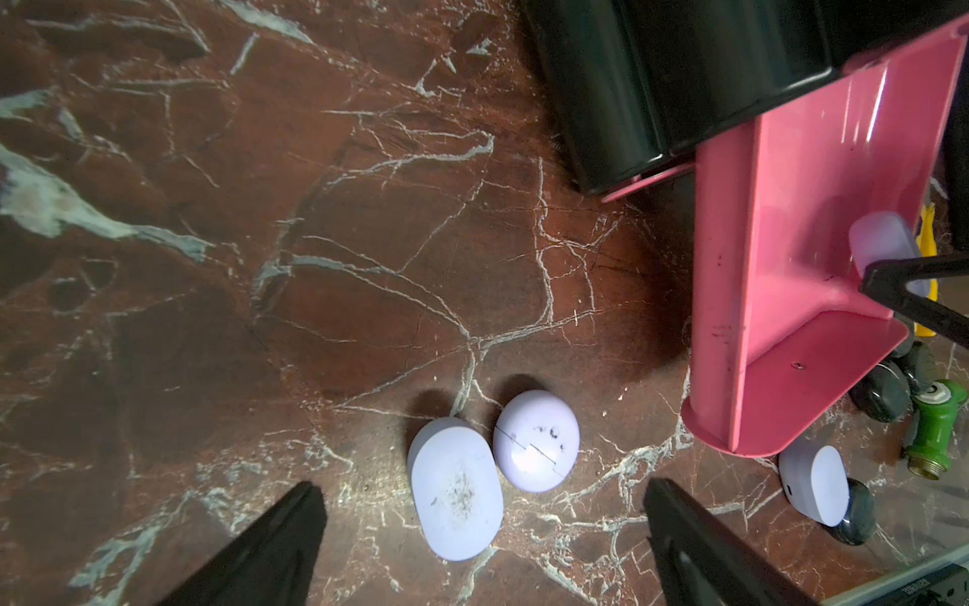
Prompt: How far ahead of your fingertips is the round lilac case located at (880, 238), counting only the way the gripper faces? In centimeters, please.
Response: 11.0 cm

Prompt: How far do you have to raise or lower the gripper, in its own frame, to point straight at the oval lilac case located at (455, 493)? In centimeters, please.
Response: Down 5.5 cm

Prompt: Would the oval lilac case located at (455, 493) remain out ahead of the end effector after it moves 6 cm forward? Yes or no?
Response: No

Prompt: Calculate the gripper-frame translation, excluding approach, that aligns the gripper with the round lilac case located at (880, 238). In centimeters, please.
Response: Right 20.8 cm / up 3.6 cm

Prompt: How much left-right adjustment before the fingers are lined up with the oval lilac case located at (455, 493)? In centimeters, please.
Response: Left 1.3 cm

